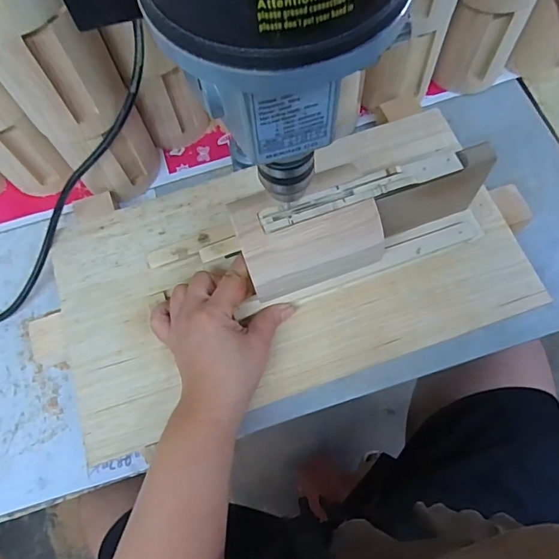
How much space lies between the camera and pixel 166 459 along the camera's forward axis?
0.994 feet

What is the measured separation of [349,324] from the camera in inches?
15.16

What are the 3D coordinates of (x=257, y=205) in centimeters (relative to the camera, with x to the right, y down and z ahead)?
(-1.6, -5.3, 33.4)

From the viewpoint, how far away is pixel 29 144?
420 millimetres

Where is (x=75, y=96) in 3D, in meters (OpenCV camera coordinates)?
(-0.152, -0.136, 0.349)

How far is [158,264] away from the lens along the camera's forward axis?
1.338 ft

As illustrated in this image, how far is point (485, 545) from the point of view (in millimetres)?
225

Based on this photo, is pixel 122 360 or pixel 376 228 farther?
pixel 122 360

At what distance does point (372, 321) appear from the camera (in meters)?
0.383

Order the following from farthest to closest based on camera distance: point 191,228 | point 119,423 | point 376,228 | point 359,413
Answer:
point 359,413 > point 191,228 > point 119,423 > point 376,228

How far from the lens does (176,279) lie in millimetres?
406

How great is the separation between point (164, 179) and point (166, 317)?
178 mm

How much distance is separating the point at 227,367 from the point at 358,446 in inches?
30.05

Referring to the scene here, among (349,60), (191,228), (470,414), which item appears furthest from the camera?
(470,414)

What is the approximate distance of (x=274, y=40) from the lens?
13.9cm

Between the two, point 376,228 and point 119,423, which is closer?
point 376,228

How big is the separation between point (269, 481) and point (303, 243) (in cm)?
83.3

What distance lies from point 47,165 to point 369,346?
1.127 ft

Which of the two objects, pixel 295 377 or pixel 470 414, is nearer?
pixel 295 377

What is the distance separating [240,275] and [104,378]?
5.69 inches

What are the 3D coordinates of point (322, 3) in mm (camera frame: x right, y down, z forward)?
(12, -76, 130)

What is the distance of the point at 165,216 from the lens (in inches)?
16.86

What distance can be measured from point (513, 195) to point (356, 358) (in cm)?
20.0
